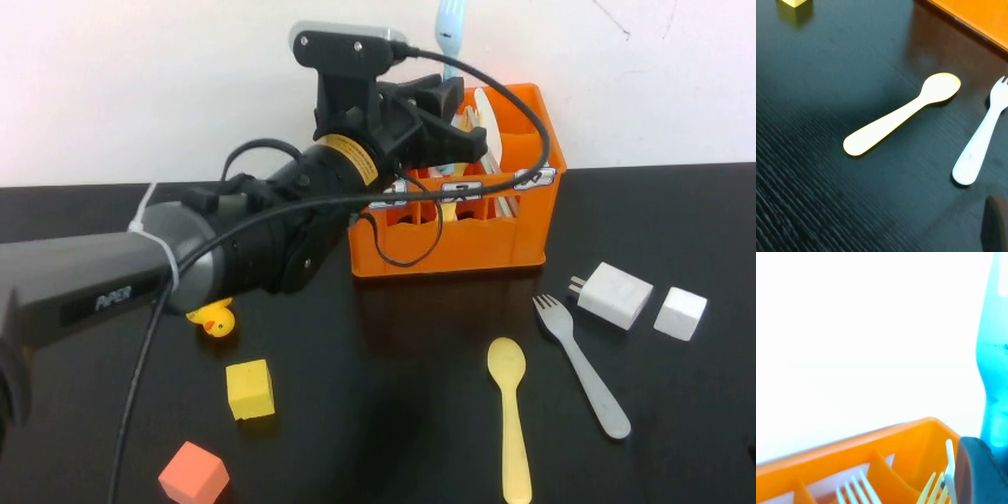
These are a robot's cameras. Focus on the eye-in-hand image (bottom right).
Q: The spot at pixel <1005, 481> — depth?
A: 8.3 centimetres.
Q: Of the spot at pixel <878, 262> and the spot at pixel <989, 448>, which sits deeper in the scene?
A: The spot at pixel <878, 262>.
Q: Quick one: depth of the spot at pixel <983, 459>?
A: 9.4 centimetres.
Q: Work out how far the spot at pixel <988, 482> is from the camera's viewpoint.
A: 8.2 centimetres.
